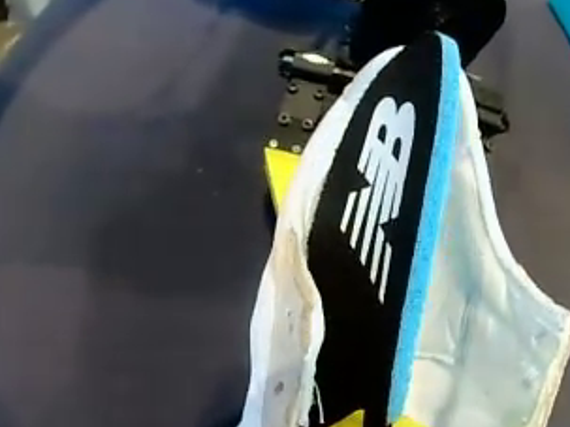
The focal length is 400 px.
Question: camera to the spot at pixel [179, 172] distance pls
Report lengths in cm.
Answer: 24.6 cm

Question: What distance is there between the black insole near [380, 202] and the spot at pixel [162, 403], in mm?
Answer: 150 mm

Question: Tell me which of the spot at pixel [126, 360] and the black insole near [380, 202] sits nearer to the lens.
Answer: the black insole near [380, 202]

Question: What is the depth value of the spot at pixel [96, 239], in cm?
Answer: 22.3 cm

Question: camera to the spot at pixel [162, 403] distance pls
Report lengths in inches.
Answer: 7.0 in

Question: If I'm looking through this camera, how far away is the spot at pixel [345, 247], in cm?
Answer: 11.9 cm

